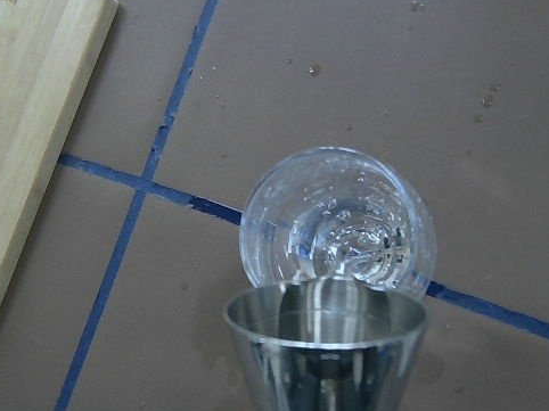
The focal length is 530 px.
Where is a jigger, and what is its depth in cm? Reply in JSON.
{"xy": [326, 345], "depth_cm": 15.1}
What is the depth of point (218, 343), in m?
0.392
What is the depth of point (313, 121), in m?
0.396
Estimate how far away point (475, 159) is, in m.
0.364
